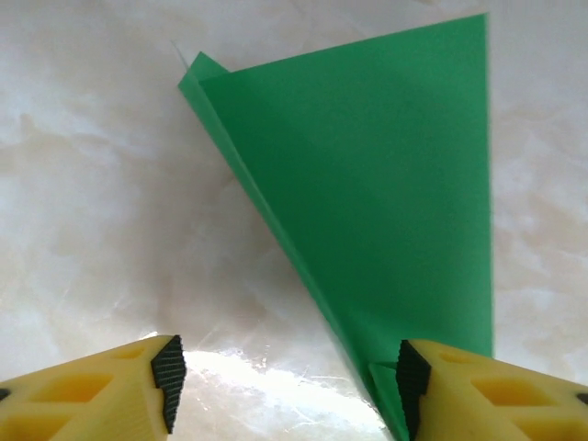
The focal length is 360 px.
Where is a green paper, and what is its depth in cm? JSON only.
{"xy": [354, 142], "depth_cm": 10.9}
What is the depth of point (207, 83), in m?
0.108
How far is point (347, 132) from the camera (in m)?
0.109
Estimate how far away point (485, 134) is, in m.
0.113
